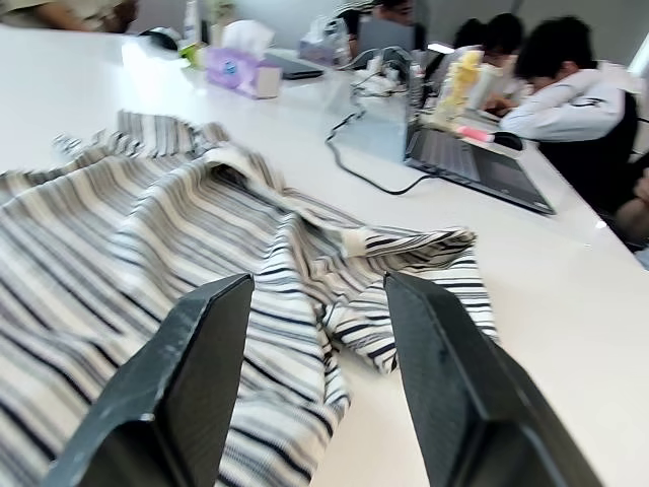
Camera-to-point (286, 352) range?
Options: 82mm | 178mm
Answer: 178mm
Camera-to-point (363, 232) range?
Options: 515mm | 129mm | 258mm | 1030mm
Answer: 258mm
Camera-to-point (368, 403) range?
Options: 298mm | 171mm | 517mm | 98mm
Answer: 171mm
